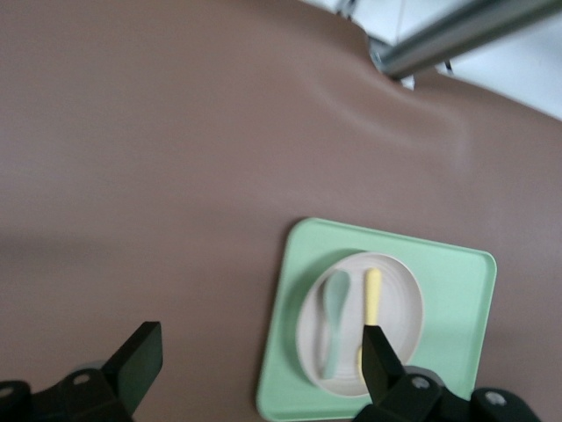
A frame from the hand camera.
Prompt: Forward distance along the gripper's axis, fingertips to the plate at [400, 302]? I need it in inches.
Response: 12.0 in

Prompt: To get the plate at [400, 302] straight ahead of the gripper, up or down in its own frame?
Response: down

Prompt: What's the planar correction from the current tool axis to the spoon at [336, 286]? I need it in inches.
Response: right by 3.1 in; down by 2.1 in

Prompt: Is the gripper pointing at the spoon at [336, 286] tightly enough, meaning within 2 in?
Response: no

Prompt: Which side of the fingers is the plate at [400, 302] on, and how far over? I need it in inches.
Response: right by 6.8 in

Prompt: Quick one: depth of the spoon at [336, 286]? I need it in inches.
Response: 17.2 in

